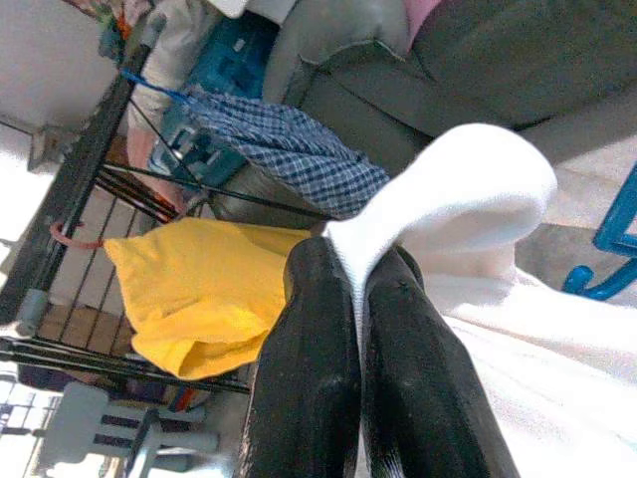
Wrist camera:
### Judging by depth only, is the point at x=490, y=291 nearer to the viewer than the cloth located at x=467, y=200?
no

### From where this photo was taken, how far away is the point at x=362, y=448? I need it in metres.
roughly 0.071 m

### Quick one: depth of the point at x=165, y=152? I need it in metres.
roughly 1.193 m

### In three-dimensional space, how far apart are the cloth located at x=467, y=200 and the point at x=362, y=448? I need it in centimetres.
roughly 5.2 cm

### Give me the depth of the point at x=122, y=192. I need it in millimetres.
roughly 1305 mm

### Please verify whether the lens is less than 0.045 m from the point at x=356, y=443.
no

